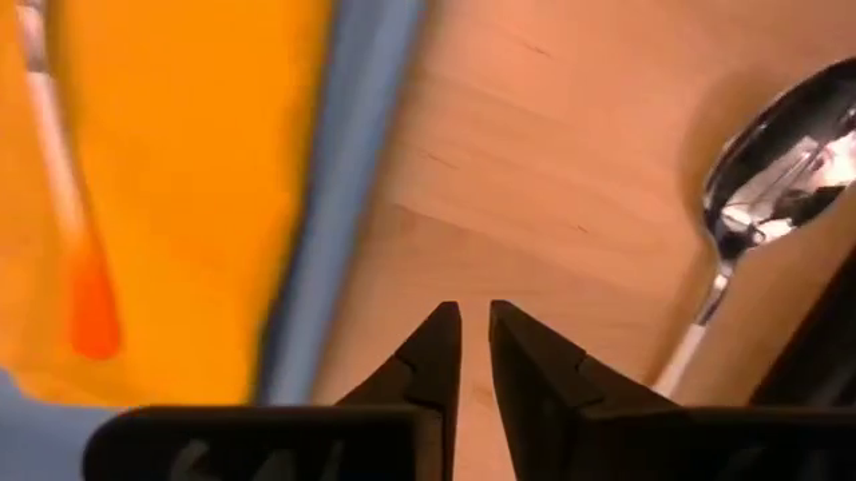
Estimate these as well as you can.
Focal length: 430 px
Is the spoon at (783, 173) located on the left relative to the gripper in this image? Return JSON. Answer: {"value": false}
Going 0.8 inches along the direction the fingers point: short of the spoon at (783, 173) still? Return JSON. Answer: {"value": true}
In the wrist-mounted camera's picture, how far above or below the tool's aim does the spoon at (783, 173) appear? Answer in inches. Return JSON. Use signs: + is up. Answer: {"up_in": 1}
